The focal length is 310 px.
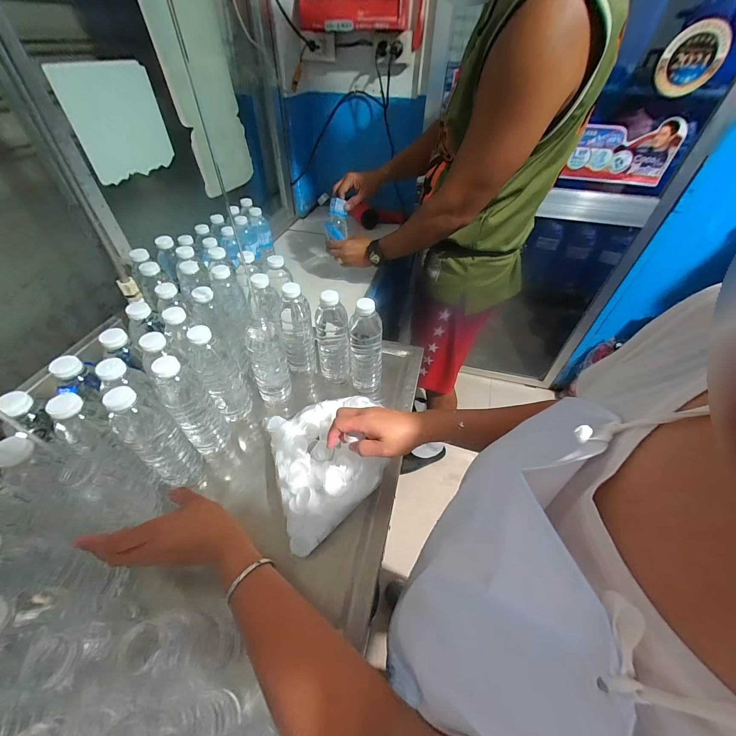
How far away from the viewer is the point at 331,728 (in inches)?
8.68

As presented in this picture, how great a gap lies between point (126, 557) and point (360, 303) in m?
0.43

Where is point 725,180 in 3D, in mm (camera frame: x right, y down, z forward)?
(1177, -617, 1031)

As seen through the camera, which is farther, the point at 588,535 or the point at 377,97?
the point at 377,97

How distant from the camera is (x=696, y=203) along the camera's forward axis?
42.79 inches

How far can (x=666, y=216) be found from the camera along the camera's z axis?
1130mm

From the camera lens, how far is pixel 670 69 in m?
0.87

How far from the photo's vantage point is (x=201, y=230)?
2.549 ft

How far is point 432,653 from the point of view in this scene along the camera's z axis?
0.23 metres

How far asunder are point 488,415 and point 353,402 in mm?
221

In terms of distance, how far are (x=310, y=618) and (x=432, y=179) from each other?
34.66 inches

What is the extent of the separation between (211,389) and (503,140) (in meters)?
0.71

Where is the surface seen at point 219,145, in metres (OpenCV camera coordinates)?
(-0.406, -0.607, 0.855)

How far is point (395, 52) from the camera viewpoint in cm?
98.1

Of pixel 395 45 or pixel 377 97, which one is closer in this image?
pixel 395 45

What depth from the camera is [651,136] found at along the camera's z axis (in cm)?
95.3

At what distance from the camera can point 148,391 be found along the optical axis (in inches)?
17.46

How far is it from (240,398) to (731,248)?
1773mm

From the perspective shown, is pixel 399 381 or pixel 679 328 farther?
pixel 399 381

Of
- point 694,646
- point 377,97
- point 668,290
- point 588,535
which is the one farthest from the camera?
point 668,290

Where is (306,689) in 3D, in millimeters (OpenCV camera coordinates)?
(-47, 244, 237)

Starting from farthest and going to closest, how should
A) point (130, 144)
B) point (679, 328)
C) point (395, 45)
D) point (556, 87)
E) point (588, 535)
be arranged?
1. point (395, 45)
2. point (130, 144)
3. point (556, 87)
4. point (679, 328)
5. point (588, 535)

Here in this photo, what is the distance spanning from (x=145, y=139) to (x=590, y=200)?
1337 mm
